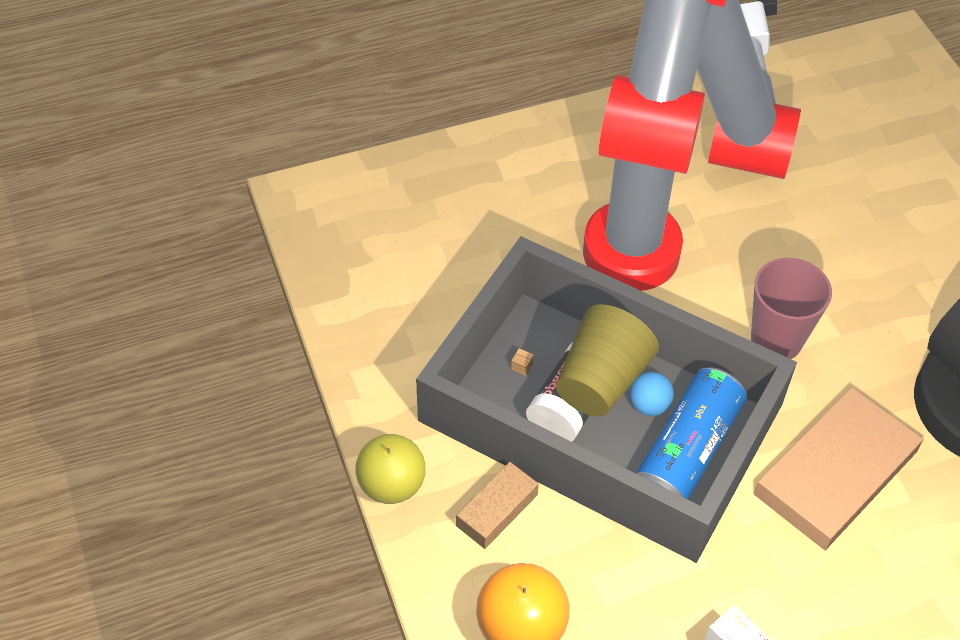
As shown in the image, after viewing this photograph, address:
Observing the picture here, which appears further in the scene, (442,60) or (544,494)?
(442,60)

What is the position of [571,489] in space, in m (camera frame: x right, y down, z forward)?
(0.085, 0.158, 1.313)

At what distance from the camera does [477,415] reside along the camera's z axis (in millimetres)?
1304

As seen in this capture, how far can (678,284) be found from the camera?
4.848 feet

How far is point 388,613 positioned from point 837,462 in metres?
1.085

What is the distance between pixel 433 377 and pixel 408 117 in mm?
1625

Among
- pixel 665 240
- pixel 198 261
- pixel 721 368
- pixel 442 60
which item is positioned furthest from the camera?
pixel 442 60

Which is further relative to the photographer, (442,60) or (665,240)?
(442,60)

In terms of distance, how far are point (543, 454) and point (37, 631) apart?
124.5 cm

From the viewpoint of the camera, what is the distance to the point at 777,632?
1.252 meters

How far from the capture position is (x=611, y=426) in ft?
4.499

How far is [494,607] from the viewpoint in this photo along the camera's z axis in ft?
3.909

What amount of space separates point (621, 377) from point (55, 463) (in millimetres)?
1407

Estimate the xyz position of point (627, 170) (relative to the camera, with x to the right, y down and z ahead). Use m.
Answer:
(0.142, -0.144, 1.358)

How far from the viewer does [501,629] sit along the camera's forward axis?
3.894 feet

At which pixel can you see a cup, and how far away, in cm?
(788, 297), 142.2 cm

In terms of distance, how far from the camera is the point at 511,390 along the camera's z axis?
139.4cm

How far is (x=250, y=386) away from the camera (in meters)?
2.485

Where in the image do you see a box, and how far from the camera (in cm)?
(837, 468), 132.1 cm
